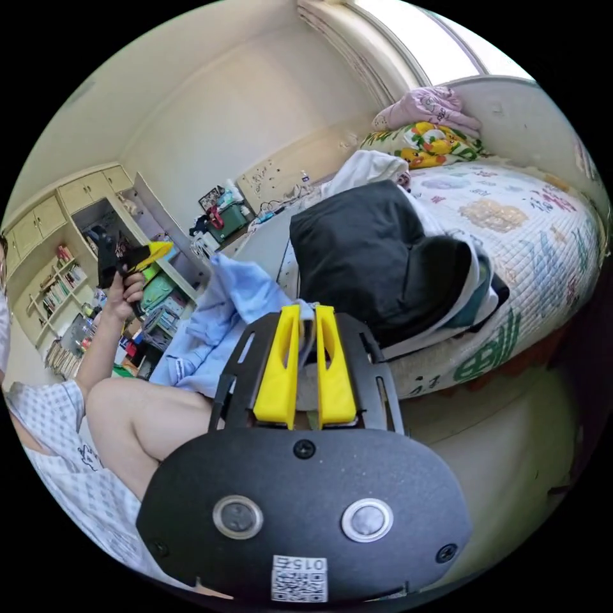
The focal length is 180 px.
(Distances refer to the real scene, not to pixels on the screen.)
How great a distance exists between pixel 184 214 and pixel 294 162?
2.239 m

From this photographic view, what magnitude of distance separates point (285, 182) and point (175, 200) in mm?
2145

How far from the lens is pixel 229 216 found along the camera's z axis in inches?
98.93

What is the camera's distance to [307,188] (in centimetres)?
218.3

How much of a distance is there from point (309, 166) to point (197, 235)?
2122 millimetres

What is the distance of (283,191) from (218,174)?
1.218m

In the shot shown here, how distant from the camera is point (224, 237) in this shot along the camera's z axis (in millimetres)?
2736

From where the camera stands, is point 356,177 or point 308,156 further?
point 308,156

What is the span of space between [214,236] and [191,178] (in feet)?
4.088

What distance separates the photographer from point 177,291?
2.970 m

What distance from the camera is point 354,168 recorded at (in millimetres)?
665

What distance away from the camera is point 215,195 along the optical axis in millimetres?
2505

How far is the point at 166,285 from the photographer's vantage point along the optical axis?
2696mm

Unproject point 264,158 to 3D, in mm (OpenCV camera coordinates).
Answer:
(-723, -2488, 2242)

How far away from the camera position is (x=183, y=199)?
247.3 cm

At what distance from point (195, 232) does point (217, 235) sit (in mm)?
385

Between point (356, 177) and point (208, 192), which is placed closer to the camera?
point (356, 177)

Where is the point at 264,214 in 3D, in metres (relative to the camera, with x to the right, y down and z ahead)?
(-0.629, -1.396, 2.321)

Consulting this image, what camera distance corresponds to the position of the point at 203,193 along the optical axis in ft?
8.166

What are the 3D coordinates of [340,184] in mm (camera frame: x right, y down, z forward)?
(144, -583, 704)
